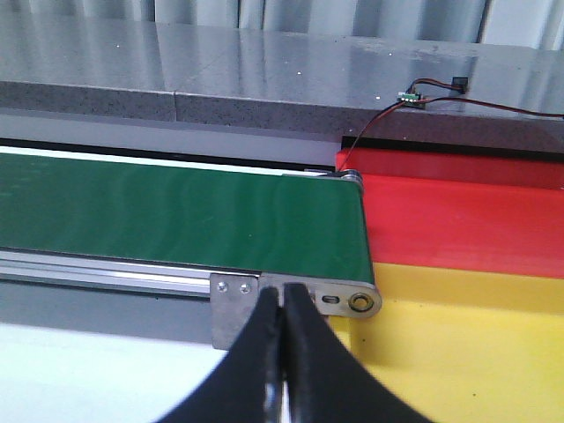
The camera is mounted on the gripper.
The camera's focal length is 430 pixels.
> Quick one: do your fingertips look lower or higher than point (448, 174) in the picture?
lower
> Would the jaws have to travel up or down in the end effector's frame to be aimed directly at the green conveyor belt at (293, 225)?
down
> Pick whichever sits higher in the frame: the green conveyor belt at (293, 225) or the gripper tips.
the green conveyor belt at (293, 225)
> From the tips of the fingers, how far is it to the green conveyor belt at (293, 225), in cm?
23 cm
